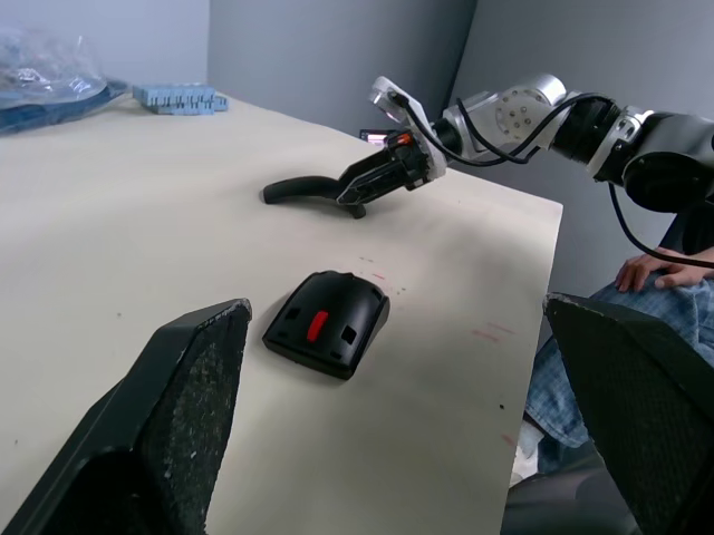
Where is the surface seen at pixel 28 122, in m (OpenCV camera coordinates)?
(-0.389, -0.172, 0.498)

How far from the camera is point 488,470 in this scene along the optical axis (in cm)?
21.1

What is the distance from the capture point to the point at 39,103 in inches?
19.84

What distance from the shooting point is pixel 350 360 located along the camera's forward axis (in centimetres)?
24.4

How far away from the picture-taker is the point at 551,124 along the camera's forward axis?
1.335ft

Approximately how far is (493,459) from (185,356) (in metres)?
0.196

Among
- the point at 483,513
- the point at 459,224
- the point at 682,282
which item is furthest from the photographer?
the point at 682,282

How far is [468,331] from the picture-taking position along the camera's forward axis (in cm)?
31.9

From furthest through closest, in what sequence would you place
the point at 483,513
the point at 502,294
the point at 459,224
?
the point at 459,224
the point at 502,294
the point at 483,513

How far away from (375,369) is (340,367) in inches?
1.19

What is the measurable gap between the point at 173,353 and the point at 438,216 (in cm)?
48.2

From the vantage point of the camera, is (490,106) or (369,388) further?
(490,106)

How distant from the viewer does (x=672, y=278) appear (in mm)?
854

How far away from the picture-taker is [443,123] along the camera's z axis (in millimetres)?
452

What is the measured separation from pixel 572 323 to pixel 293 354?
179mm

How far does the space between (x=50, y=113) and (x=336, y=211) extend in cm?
37.5

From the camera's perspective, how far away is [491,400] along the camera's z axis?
258 mm

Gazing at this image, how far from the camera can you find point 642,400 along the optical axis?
0.230ft

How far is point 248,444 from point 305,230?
25.0 centimetres

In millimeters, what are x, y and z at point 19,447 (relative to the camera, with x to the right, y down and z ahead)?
(-139, 72, 174)

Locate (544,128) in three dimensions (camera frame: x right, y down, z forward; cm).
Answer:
(17.4, -13.3, 41.0)

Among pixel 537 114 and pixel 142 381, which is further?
pixel 537 114

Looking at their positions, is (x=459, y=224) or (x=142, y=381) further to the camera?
(x=459, y=224)
